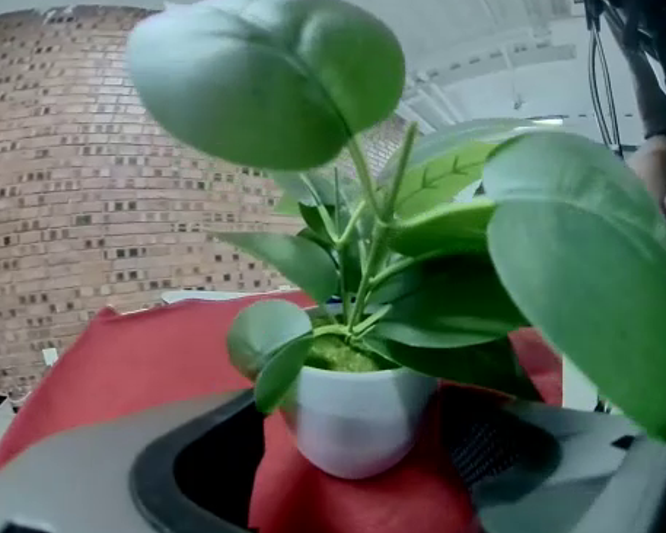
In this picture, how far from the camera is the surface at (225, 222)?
144.3 centimeters
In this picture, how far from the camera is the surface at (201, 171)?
131.2 centimeters
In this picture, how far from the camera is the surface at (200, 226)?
134.5 centimeters
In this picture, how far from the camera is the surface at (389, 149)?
253.4 centimeters
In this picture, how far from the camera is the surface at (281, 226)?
171.9 centimeters
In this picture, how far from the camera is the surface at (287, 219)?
174.1 centimeters
